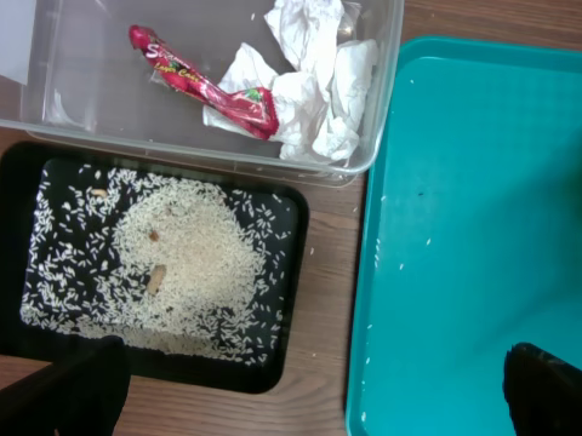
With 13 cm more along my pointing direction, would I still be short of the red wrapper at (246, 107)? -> Yes.
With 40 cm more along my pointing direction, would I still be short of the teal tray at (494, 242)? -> No.
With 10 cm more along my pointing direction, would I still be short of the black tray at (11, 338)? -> Yes.
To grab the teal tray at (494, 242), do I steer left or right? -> Should be right.
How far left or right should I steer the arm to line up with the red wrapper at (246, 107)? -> Should be 0.063 m to the left.
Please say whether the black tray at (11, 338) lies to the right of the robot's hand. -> No.
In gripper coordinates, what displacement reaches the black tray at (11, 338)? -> Go 0.292 m to the left, 0.193 m down and 0.211 m forward.
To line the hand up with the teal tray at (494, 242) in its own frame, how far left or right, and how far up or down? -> The sideways and vertical offset from the gripper's axis to the teal tray at (494, 242) is 0.171 m to the right and 0.118 m down.
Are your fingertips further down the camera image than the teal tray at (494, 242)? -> Yes.
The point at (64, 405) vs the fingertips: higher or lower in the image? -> The point at (64, 405) is lower in the image.
